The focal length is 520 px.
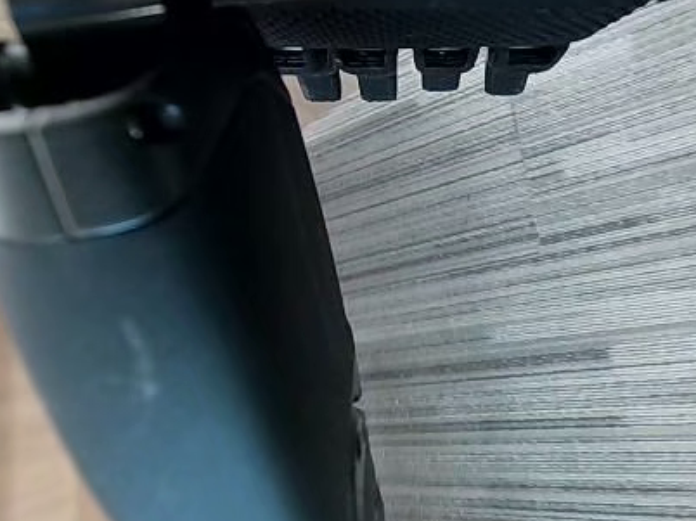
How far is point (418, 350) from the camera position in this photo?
2.357 feet

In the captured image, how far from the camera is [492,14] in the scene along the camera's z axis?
0.063m

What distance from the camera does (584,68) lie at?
0.574m

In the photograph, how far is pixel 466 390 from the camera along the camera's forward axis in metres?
0.670

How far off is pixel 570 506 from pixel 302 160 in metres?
0.638

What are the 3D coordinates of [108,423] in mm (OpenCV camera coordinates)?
(-27, 18, 67)

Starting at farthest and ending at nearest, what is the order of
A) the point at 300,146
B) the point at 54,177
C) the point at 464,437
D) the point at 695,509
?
the point at 464,437 > the point at 695,509 > the point at 300,146 > the point at 54,177

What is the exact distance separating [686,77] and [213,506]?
0.611m

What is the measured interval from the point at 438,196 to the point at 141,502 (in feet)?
2.154

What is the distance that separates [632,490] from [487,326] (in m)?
0.229

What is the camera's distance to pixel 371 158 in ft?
2.554

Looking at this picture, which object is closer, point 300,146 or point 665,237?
point 300,146

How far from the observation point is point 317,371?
0.249 ft

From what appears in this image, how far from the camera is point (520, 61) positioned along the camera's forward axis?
0.117 m

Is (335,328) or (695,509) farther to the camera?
(695,509)

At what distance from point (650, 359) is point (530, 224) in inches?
7.73

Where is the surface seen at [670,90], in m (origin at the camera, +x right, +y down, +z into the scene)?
(0.346, -0.182, 0.513)

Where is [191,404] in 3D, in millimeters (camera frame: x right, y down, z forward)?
(-18, 16, 66)

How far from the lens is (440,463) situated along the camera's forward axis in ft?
2.270

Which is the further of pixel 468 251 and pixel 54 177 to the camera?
pixel 468 251

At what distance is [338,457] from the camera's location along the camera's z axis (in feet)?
0.277

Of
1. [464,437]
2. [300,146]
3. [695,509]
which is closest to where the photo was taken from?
[300,146]

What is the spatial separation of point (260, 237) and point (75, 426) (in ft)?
0.100
